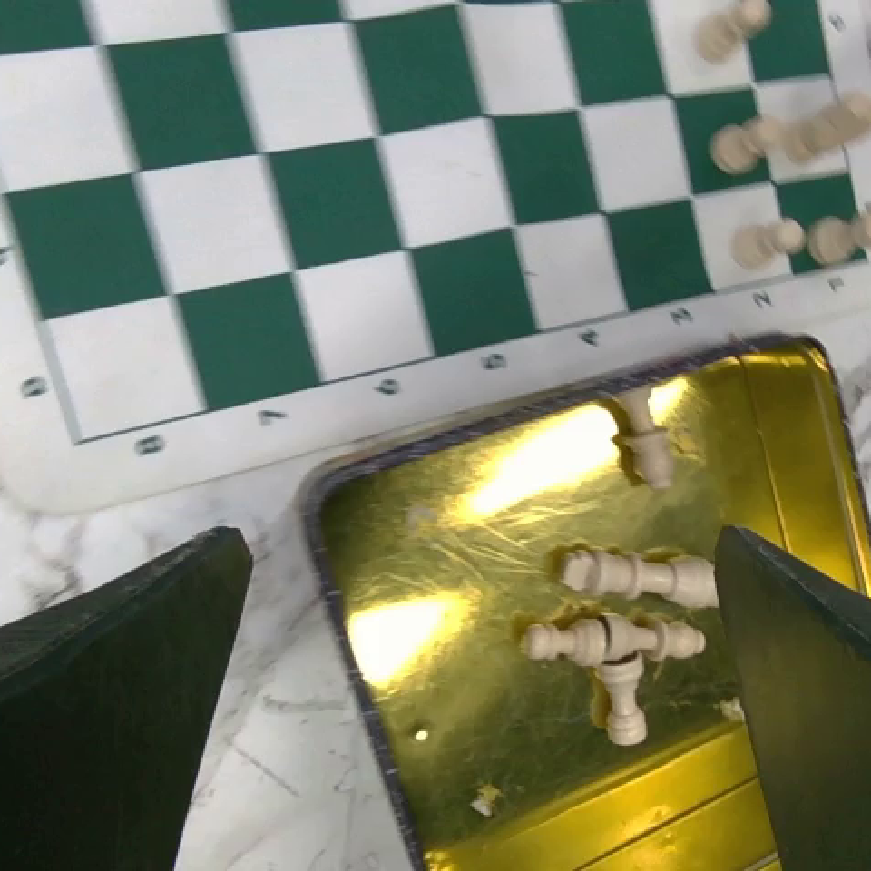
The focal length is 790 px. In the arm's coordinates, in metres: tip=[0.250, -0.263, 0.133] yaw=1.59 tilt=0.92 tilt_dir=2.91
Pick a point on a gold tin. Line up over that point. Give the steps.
Gold tin: at (449, 518)
Going straight down, the gripper lands at: (385, 505)
Offset right in the image ≈ 0.021 m
Offset up in the image ≈ -0.004 m
Image right, in the arm's axes = (cos(yaw), sin(yaw)) = (cos(1.59), sin(1.59)) = (-0.019, 1.000)
Image up, in the arm's axes = (-sin(yaw), cos(yaw)) = (-1.000, -0.019)
Move = offset right × image right + offset up × image up = 0.021 × (-0.019, 1.000) + (-0.004) × (-1.000, -0.019) = (0.004, 0.021) m
Target = tip + move = (0.250, -0.263) + (0.004, 0.021) = (0.254, -0.242) m
Length of the move = √(0.004² + 0.021²) = 0.021 m
Lined up already (within 0.02 m)? 0.021 ≥ 0.02, so no
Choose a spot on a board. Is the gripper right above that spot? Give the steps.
Board: at (314, 222)
Going straight down, the gripper lands at: (385, 505)
Offset right in the image ≈ -0.023 m
Offset up in the image ≈ 0.090 m
Image right, in the arm's axes = (cos(yaw), sin(yaw)) = (cos(1.59), sin(1.59)) = (-0.019, 1.000)
Image up, in the arm's axes = (-sin(yaw), cos(yaw)) = (-1.000, -0.019)
Move = offset right × image right + offset up × image up = -0.023 × (-0.019, 1.000) + 0.090 × (-1.000, -0.019) = (-0.090, -0.025) m
Target = tip + move = (0.250, -0.263) + (-0.090, -0.025) = (0.160, -0.288) m
Length of the move = √((-0.090)² + (-0.025)²) = 0.093 m
Lined up (within 0.02 m)? 0.093 ≥ 0.02, so no
